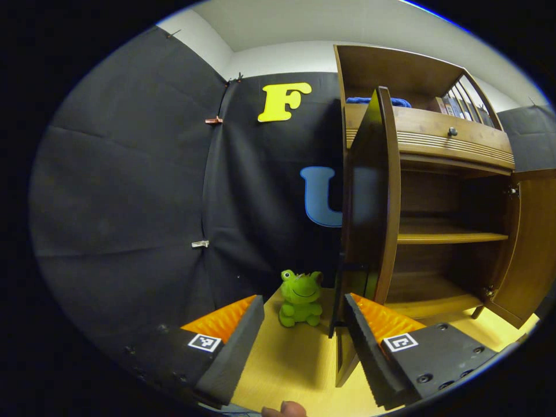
the spot at pixel (277, 264) camera distance (cm) ... 92.8
sensor-to-spot at pixel (431, 143) distance (cm) ... 30.5
proximity winner the spot at pixel (197, 106) vs the spot at pixel (240, 295) ... spot at pixel (197, 106)
depth diff the spot at pixel (301, 148) - the spot at pixel (160, 172) (cm) ... 23.1
the spot at pixel (457, 249) depth value (cm) ... 51.5
